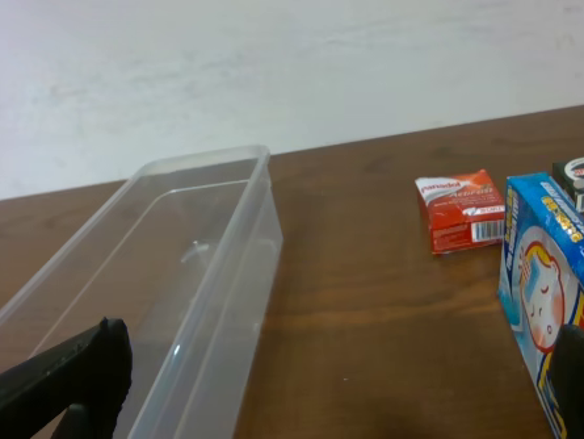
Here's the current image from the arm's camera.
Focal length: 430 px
If this image were projected onto a see-through screen, is the blue box @ (567, 285) on the left or right for viewers on the projector's side? Format: JSON Answer: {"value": "right"}
If the goal is to get the blue box @ (567, 285) farther from the photo's vertical midline, should I tap its right or left side? Format: JSON Answer: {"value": "left"}
